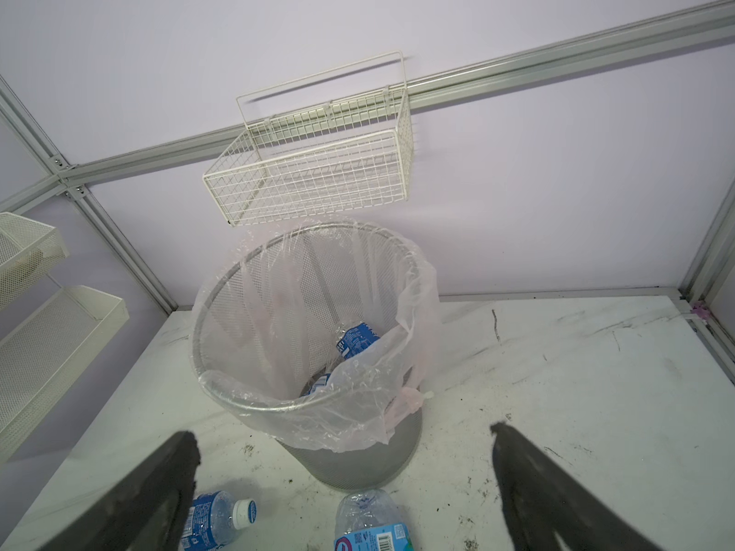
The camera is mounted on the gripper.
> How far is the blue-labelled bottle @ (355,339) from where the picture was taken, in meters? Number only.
0.485
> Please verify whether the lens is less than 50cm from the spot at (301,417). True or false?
true
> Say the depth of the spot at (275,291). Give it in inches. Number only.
18.1
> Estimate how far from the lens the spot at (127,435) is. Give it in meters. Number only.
0.589
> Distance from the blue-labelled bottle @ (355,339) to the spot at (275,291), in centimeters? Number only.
14.1
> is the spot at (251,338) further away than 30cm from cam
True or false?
true
